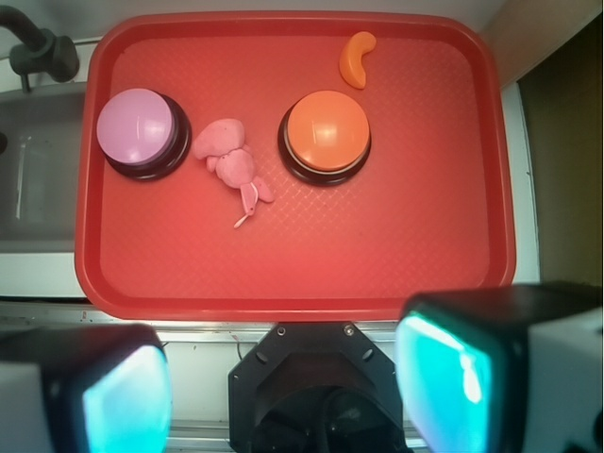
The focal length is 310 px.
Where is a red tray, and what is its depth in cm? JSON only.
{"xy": [302, 274], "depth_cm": 28.6}
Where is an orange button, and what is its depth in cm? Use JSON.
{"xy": [327, 134], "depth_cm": 26.6}
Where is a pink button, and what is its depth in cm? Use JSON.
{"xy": [138, 127], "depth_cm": 26.5}
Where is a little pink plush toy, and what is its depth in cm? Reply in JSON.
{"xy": [231, 168], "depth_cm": 26.3}
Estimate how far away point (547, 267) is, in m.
0.290
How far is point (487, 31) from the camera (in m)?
0.300
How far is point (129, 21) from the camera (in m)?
0.293
